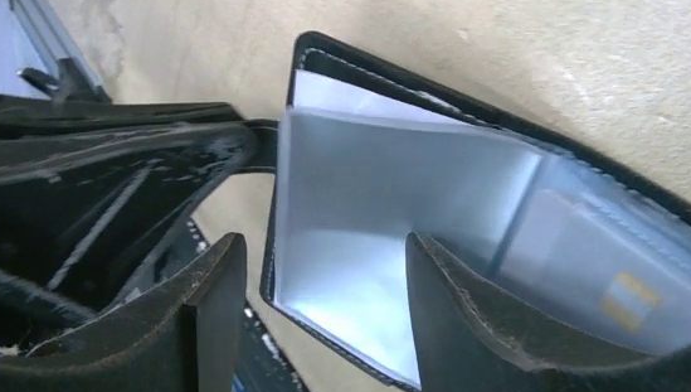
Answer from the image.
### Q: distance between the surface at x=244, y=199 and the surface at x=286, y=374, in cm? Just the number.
8.7

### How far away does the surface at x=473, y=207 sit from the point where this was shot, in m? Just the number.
0.134

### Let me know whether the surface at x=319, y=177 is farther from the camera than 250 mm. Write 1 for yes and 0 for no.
0

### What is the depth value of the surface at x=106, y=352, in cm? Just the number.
6.9

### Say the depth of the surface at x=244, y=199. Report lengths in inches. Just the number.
10.2

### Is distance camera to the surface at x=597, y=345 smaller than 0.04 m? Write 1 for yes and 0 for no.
0

